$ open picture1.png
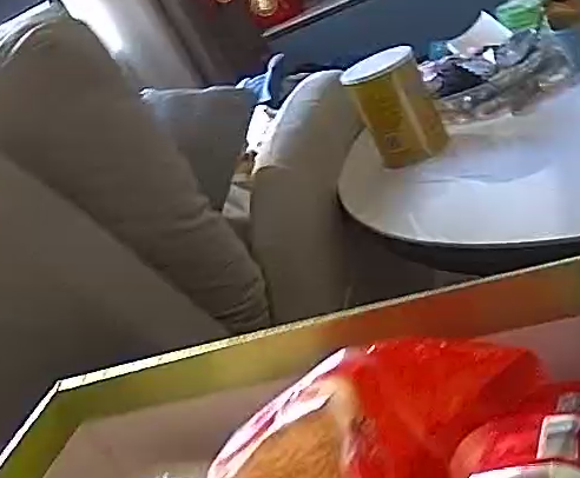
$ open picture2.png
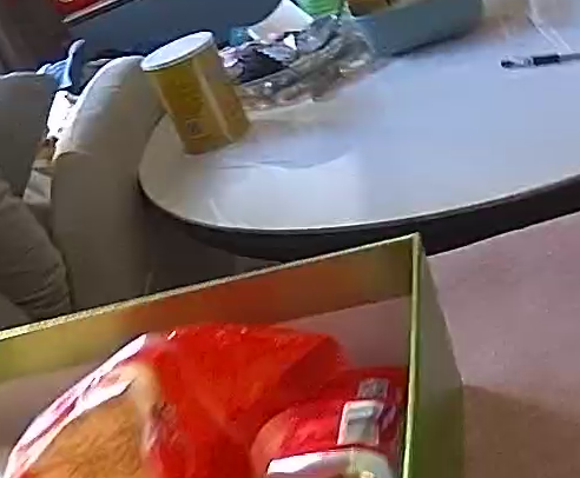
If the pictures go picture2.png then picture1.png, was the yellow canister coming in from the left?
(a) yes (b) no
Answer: a
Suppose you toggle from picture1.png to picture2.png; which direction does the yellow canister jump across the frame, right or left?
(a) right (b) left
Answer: b
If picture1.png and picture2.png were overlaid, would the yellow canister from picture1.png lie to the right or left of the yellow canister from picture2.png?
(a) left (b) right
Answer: b
